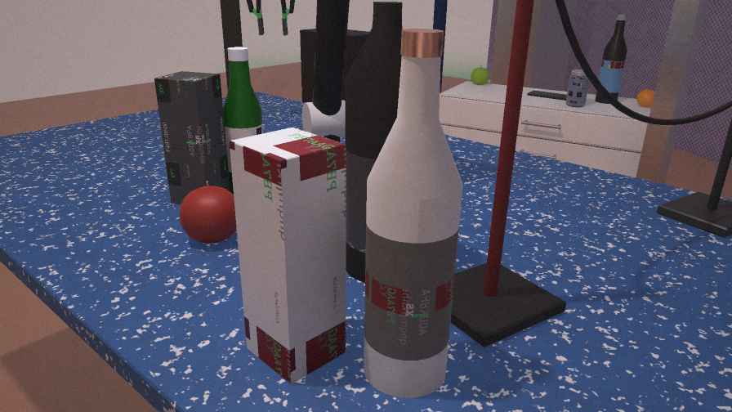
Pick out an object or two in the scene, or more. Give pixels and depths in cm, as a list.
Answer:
- bottle (412,234): 41.4 cm
- box (192,132): 80.2 cm

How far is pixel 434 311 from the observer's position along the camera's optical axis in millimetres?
446

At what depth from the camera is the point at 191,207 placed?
0.700m

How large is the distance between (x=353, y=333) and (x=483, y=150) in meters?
0.693

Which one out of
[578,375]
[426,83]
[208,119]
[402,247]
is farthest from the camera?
[208,119]

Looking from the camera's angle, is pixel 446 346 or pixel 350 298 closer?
pixel 446 346

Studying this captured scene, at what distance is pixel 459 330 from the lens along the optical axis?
56.6 centimetres

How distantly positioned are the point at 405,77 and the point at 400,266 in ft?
0.471

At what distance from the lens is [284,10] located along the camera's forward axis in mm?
1201

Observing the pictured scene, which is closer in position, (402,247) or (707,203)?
(402,247)

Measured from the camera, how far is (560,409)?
0.465 m

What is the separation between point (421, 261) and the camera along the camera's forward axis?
423mm

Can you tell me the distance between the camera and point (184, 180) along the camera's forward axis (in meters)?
0.839

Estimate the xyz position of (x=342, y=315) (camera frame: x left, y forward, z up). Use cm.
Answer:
(2.2, 51.0, -10.2)

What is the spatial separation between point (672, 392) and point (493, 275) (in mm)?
193

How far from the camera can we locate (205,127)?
80.9 centimetres

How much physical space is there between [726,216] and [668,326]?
1.106 feet

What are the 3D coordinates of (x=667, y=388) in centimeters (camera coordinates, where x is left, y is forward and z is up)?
(-27.0, 49.1, -16.4)
